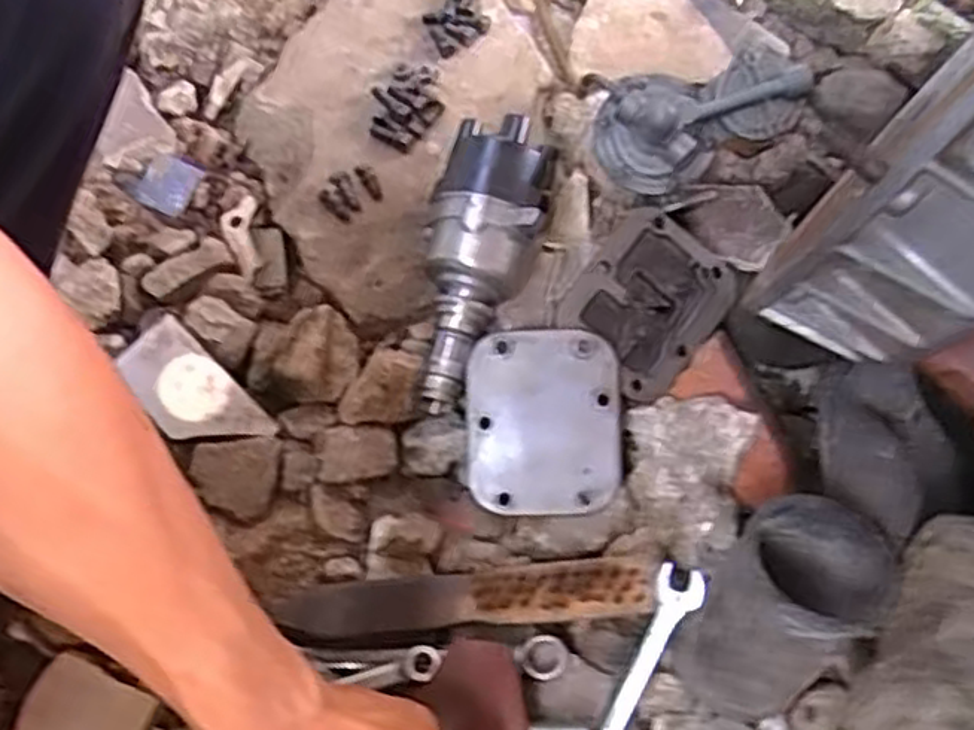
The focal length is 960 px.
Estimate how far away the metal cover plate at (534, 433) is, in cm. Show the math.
Edges: (543, 328), (543, 515)
Physical size ~ 11.5 cm
Size in pixels = 515 - 328 = 187 px
Distance from the camera = focal length * physical size / size in pixels = 960 * 11.5 / 187 = 59.0 cm
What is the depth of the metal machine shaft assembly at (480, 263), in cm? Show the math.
Edges: (506, 115), (448, 409)
Physical size ~ 19.4 cm
Size in pixels = sqrt((506 - 448)**2 + (409 - 115)**2) = 300 px
Distance from the camera = focal length * physical size / size in pixels = 960 * 19.4 / 300 = 62.1 cm
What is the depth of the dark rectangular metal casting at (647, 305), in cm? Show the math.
Edges: (729, 264), (624, 397)
Physical size ~ 10.9 cm
Size in pixels = sqrt((729 - 624)**2 + (397 - 264)**2) = 169 px
Distance from the camera = focal length * physical size / size in pixels = 960 * 10.9 / 169 = 61.9 cm
